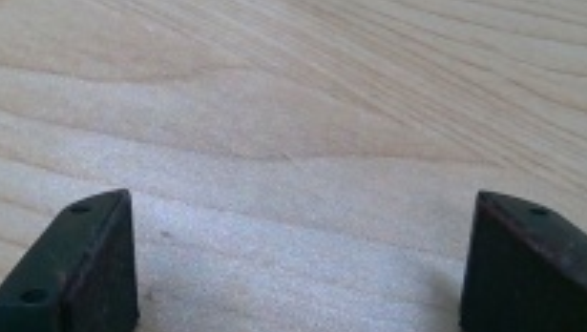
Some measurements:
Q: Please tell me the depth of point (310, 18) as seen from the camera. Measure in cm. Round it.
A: 15 cm
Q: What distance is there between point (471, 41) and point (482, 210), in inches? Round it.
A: 3 in
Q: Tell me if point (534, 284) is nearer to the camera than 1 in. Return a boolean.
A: False
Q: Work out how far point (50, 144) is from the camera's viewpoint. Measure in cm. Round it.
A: 12 cm
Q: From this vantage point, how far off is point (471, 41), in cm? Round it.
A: 15 cm
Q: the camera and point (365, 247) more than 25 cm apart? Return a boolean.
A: False
